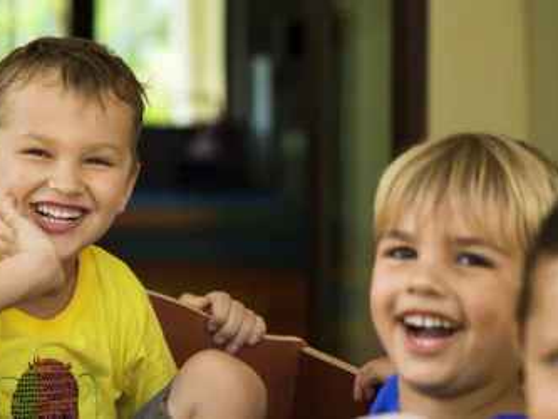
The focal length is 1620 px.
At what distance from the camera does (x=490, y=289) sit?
5.08 ft

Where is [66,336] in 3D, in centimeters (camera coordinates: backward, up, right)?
(-188, -15, -25)

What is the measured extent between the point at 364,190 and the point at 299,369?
2622 mm

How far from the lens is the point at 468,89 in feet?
11.5

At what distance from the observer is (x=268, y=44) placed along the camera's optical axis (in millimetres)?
11326

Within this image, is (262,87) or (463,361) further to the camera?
(262,87)

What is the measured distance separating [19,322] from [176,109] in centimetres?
1032

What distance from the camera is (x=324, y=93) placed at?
4.85 metres

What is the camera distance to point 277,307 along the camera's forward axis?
5.53m

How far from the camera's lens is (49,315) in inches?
74.6

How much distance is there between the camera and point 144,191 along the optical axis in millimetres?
10690

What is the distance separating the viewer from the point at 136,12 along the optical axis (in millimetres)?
12016

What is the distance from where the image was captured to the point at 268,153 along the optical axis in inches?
425

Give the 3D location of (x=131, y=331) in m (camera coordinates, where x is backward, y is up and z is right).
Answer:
(-1.97, -0.15, -0.18)

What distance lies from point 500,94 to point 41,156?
1801mm

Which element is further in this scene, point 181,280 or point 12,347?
point 181,280

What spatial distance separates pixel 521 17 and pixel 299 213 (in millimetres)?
5044

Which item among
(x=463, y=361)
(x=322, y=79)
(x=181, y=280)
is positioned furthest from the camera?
(x=181, y=280)

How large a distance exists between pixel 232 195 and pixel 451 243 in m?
8.71

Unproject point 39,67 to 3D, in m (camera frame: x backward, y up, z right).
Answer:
(-1.87, 0.17, -0.28)

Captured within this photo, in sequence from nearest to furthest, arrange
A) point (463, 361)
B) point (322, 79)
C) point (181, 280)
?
point (463, 361) < point (322, 79) < point (181, 280)

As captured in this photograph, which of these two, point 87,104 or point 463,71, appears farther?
point 463,71

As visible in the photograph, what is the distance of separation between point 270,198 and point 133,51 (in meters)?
3.01
